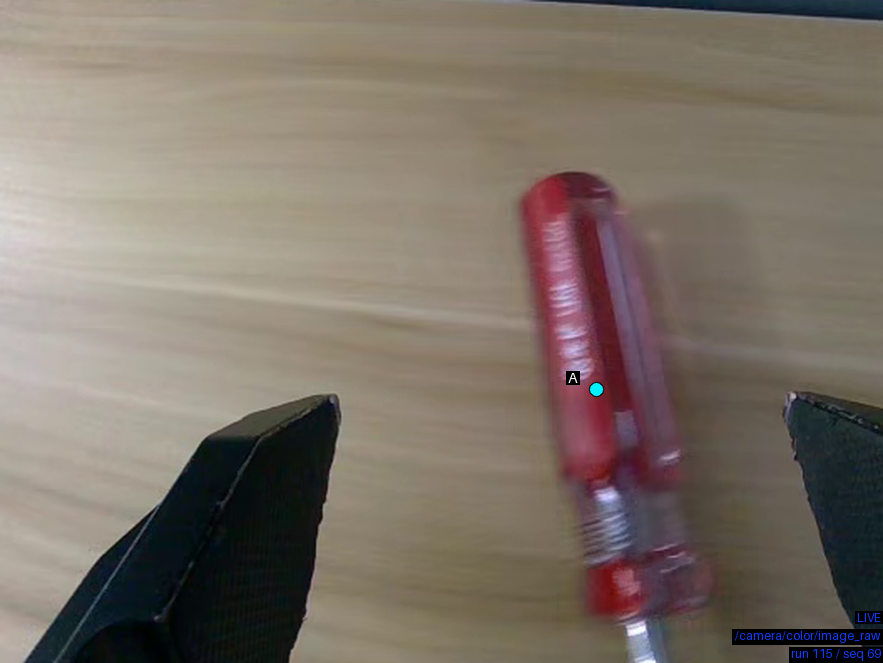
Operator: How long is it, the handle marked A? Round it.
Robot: 10 cm
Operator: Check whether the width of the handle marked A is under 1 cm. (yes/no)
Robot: No
